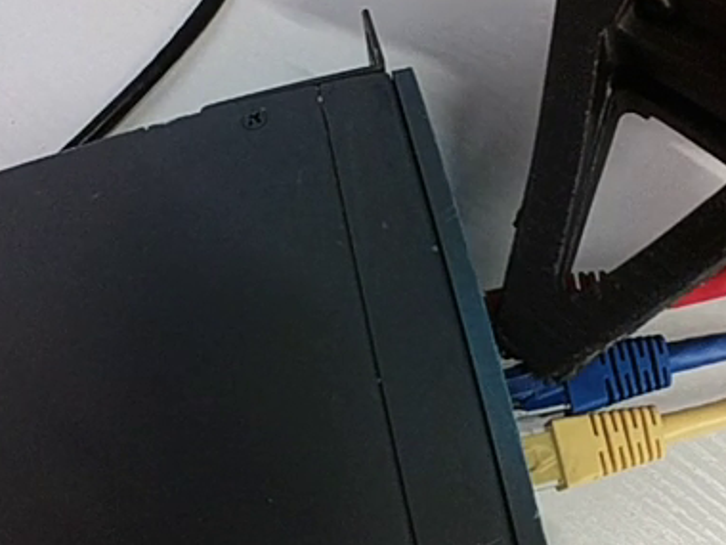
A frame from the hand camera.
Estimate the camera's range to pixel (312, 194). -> Roughly 12.4 centimeters.
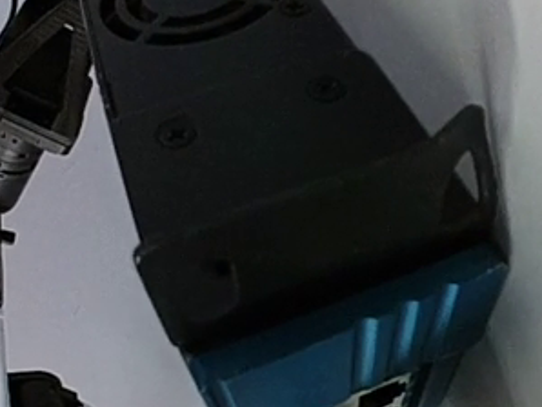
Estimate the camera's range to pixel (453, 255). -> Roughly 8.1 centimeters.
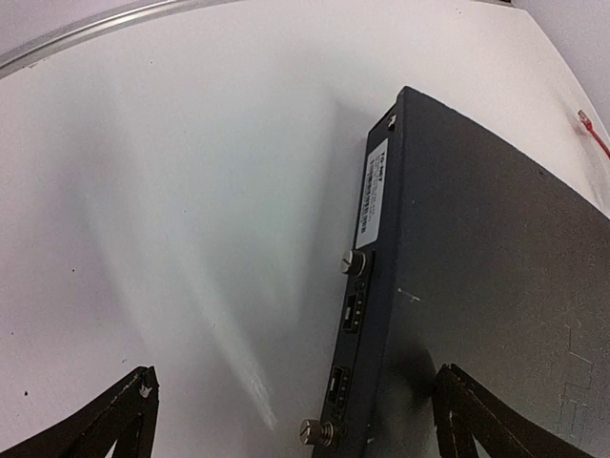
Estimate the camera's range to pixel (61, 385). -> Roughly 10.0 centimeters.
